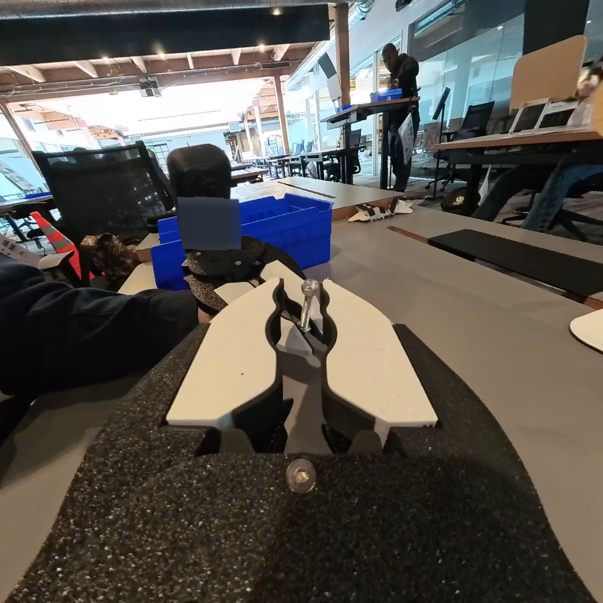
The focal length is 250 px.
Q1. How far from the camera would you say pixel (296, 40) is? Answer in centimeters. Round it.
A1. The camera sees pixel (296, 40) at a depth of 409 centimeters.

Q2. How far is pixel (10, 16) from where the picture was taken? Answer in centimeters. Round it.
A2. Looking through the camera, pixel (10, 16) is about 294 centimeters away.

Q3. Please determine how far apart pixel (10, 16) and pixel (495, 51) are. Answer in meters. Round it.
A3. The distance from pixel (10, 16) to pixel (495, 51) is 6.03 meters.

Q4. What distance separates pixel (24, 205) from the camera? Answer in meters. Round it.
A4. From the lens, pixel (24, 205) is about 2.55 meters away.

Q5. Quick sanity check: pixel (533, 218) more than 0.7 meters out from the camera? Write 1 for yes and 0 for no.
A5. 1

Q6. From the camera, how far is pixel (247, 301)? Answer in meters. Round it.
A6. From where the picture was taken, pixel (247, 301) is about 0.11 meters away.

